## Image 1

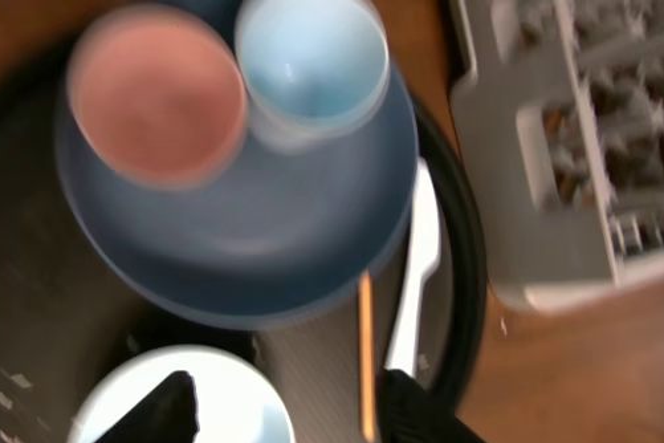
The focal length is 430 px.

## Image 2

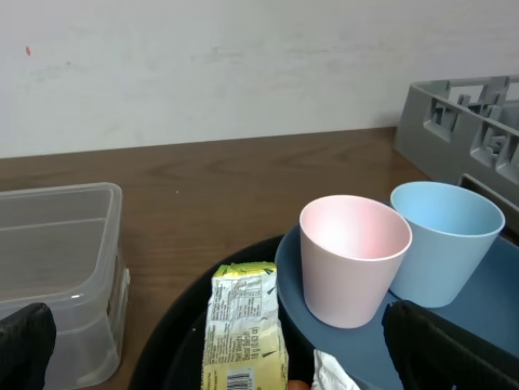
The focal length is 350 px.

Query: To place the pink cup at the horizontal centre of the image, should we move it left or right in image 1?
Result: right
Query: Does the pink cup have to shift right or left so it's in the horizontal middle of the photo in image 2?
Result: left
